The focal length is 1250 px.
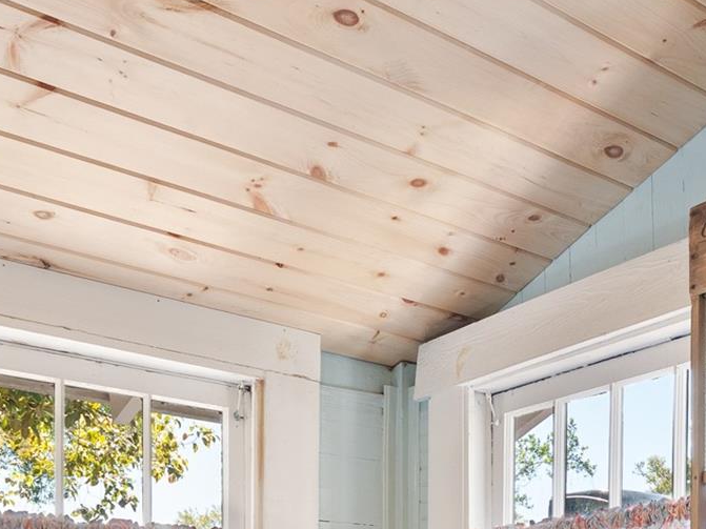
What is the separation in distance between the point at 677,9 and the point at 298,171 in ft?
2.67

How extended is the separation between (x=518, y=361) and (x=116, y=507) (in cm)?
100

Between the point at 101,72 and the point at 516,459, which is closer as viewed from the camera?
the point at 101,72

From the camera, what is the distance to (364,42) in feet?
7.68

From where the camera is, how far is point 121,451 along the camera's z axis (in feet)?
9.57

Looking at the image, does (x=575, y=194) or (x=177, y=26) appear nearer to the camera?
(x=177, y=26)

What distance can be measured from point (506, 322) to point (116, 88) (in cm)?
115

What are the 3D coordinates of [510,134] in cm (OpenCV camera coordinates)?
(33, -27, 260)

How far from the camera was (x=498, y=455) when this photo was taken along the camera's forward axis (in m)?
3.13

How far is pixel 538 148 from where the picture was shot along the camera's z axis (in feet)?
8.72

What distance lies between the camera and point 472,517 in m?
3.07

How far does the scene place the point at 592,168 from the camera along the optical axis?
2.74m

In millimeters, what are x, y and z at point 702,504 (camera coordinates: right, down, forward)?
(679, 465, 2377)

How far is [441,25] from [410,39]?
0.06m

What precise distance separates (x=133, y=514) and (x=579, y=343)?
109cm

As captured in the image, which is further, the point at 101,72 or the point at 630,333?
the point at 630,333

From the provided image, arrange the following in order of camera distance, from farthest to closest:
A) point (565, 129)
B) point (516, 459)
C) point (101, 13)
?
point (516, 459) > point (565, 129) > point (101, 13)

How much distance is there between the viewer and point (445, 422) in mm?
3202

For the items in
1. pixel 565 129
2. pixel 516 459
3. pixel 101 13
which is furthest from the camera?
pixel 516 459

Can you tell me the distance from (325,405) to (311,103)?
1078mm

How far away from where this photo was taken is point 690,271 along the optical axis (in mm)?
2494

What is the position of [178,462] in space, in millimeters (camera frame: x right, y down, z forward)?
(-418, 475, 3006)

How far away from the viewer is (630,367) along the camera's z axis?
279cm
